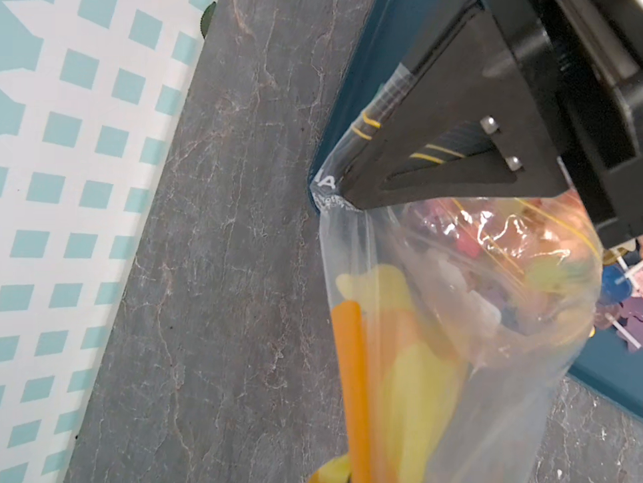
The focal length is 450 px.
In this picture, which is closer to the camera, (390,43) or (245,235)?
(390,43)

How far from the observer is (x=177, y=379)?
517 millimetres

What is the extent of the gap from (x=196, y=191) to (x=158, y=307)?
0.133 metres

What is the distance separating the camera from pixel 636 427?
0.266 m

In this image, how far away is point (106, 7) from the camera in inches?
18.91

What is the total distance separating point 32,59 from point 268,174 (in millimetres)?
236

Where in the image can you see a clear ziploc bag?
[462,329]

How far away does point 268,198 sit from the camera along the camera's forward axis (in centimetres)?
45.3

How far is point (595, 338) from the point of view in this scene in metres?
0.279

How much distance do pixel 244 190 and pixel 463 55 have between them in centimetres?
37.3

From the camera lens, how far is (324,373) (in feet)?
1.342

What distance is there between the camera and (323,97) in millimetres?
420

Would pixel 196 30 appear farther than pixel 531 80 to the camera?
Yes

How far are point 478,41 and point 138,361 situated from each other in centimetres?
53.7

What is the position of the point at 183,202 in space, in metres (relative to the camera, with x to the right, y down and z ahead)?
(-0.149, -0.042, 0.524)

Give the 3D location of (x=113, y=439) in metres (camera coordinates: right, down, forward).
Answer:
(-0.241, 0.220, 0.576)

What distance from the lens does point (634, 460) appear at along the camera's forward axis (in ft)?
0.874

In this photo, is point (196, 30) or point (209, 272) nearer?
point (209, 272)
